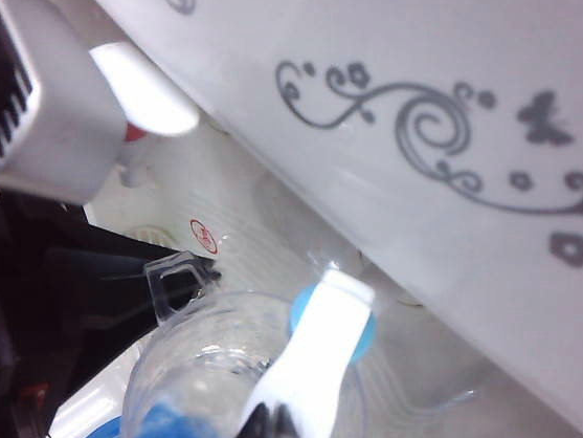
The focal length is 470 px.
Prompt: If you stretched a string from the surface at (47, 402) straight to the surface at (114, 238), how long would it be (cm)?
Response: 6.3cm

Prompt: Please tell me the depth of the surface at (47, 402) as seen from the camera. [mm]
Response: 146mm

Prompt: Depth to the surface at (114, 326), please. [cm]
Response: 16.4cm

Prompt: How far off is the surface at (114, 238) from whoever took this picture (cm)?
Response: 18.7cm

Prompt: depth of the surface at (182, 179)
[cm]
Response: 26.9cm

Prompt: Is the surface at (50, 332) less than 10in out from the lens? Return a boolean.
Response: true

